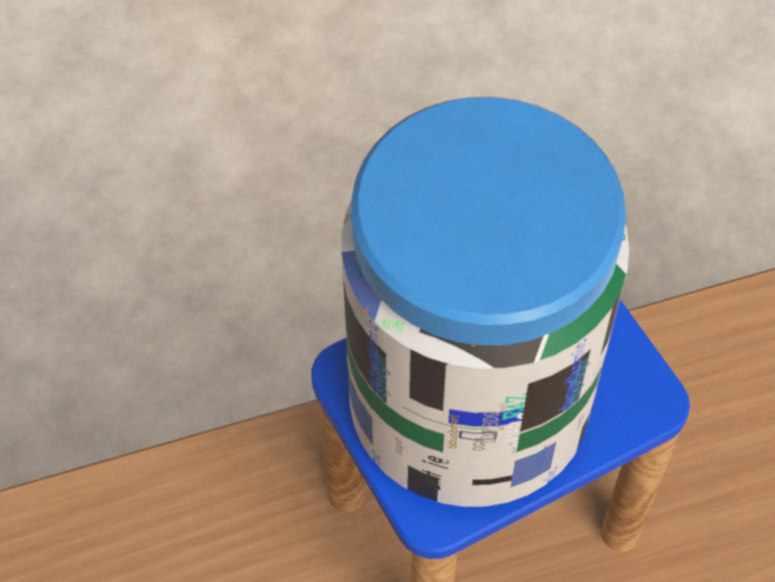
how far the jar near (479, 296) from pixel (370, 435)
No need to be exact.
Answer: 0.10m
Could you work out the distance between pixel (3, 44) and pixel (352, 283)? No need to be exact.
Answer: 1.20m
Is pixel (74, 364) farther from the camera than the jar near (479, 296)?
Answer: yep
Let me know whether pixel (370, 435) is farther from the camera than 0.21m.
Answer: yep
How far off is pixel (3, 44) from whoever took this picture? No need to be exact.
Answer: 1.52m
